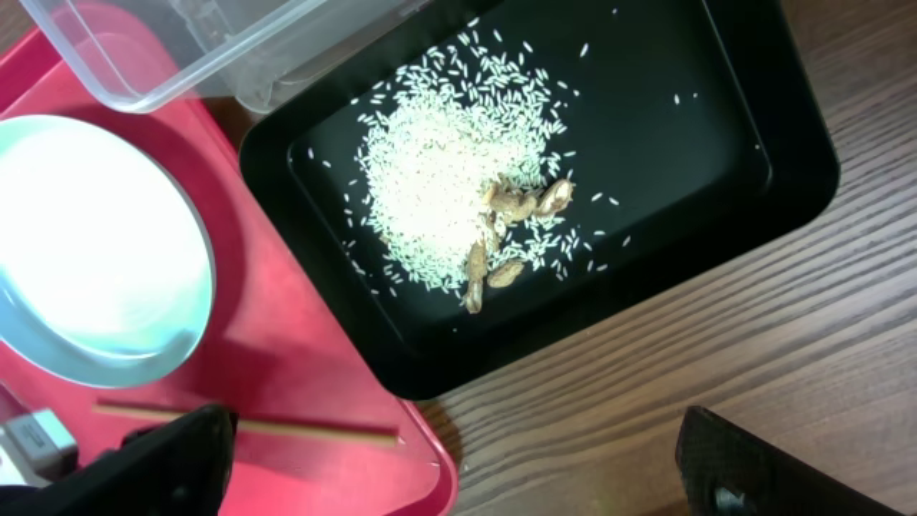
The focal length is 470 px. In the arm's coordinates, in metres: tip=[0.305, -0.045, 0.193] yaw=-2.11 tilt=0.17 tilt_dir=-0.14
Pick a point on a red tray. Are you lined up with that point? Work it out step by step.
Red tray: pixel (275, 364)
Spot straight below the gripper: (477, 228)
Offset right in the picture: about -0.144 m
Offset up in the picture: about -0.105 m
Picture right, in the arm's axes = (cos(yaw), sin(yaw)) = (cos(-2.11), sin(-2.11)) = (-0.513, -0.858)
Picture up, in the arm's axes = (-sin(yaw), cos(yaw)) = (0.858, -0.513)
Move = offset right * picture right + offset up * picture up = -0.144 * (-0.513, -0.858) + (-0.105) * (0.858, -0.513) = (-0.016, 0.177) m
Goal = tip + move = (0.305, -0.045) + (-0.016, 0.177) = (0.289, 0.132) m
Length of the move = sqrt((-0.016)^2 + 0.177^2) = 0.178 m
Lined up (within 0.02 m)? 0.178 >= 0.02, so no
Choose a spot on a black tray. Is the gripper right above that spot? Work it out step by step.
Black tray: pixel (714, 165)
Spot straight below the gripper: (477, 228)
Offset right in the picture: about 0.135 m
Offset up in the picture: about 0.040 m
Picture right, in the arm's axes = (cos(yaw), sin(yaw)) = (cos(-2.11), sin(-2.11)) = (-0.513, -0.858)
Picture up, in the arm's axes = (-sin(yaw), cos(yaw)) = (0.858, -0.513)
Move = offset right * picture right + offset up * picture up = 0.135 * (-0.513, -0.858) + 0.040 * (0.858, -0.513) = (-0.035, -0.136) m
Goal = tip + move = (0.305, -0.045) + (-0.035, -0.136) = (0.270, -0.181) m
Length of the move = sqrt((-0.035)^2 + (-0.136)^2) = 0.140 m
Lined up (within 0.02 m)? 0.140 >= 0.02, so no
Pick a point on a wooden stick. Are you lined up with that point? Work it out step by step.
Wooden stick: pixel (151, 414)
Spot straight below the gripper: (477, 228)
Offset right in the picture: about -0.250 m
Offset up in the picture: about -0.154 m
Picture right, in the arm's axes = (cos(yaw), sin(yaw)) = (cos(-2.11), sin(-2.11)) = (-0.513, -0.858)
Picture up, in the arm's axes = (-sin(yaw), cos(yaw)) = (0.858, -0.513)
Move = offset right * picture right + offset up * picture up = -0.250 * (-0.513, -0.858) + (-0.154) * (0.858, -0.513) = (-0.004, 0.294) m
Goal = tip + move = (0.305, -0.045) + (-0.004, 0.294) = (0.301, 0.249) m
Length of the move = sqrt((-0.004)^2 + 0.294^2) = 0.294 m
Lined up (within 0.02 m)? 0.294 >= 0.02, so no
